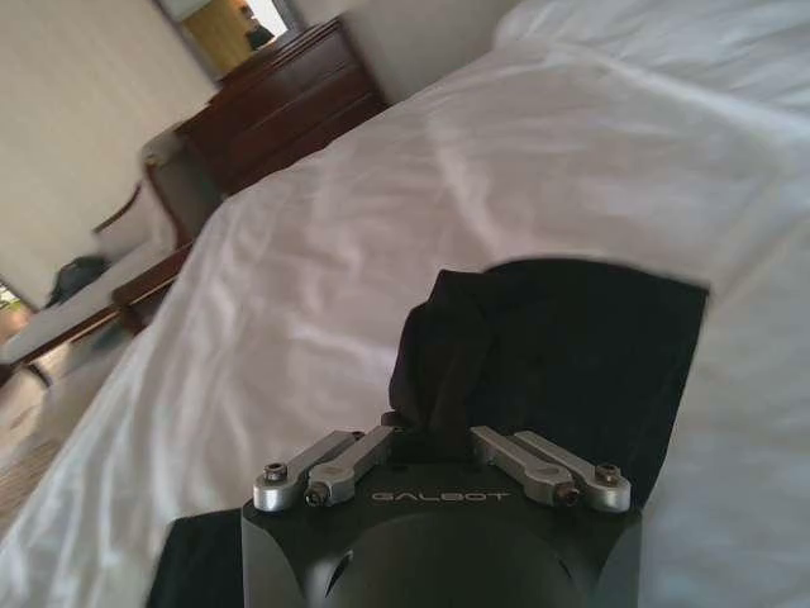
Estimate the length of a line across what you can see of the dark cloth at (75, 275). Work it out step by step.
Physical size ≈ 43.5 cm
Edges: (50, 293), (102, 257)
Size in pixels = √((102 − 50)² + (293 − 257)²) = 63 px
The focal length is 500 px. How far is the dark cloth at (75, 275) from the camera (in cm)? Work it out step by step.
Distance from the camera = focal length × physical size / size in pixels = 500 × 43.5 / 63 = 345.2 cm
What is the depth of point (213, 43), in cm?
303.8
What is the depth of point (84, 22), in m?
2.961
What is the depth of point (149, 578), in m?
0.459
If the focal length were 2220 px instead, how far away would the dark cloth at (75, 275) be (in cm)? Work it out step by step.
Distance from the camera = focal length × physical size / size in pixels = 2220 × 43.5 / 63 = 1532.9 cm
